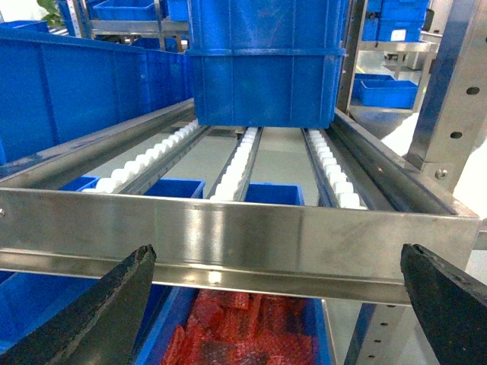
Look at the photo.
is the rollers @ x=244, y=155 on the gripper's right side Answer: No.
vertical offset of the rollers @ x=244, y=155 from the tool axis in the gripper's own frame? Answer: 13.8 cm down.
